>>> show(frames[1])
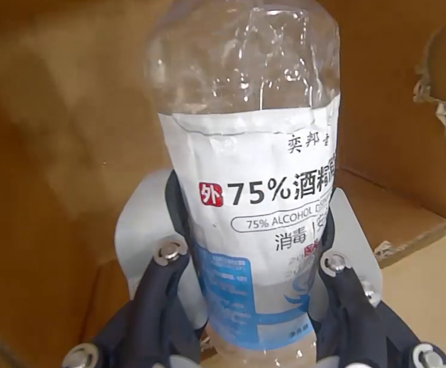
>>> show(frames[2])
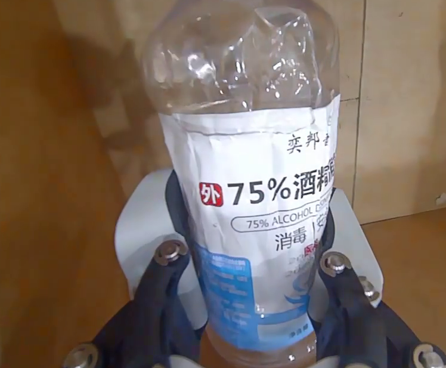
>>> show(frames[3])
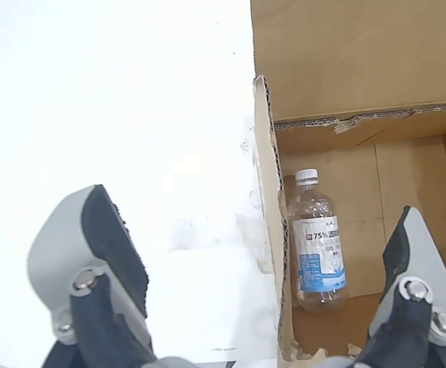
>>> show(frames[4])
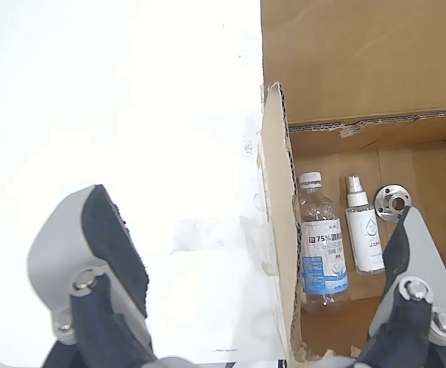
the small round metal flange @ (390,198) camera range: 15.1 inches
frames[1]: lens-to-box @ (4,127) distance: 9.3 inches
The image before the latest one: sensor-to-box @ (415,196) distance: 15.6 inches
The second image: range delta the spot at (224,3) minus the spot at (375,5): -3.6 inches
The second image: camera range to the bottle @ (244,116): 3.0 inches
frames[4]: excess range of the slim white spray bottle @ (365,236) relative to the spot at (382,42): 6.4 inches
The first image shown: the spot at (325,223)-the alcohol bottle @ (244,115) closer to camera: The alcohol bottle @ (244,115)
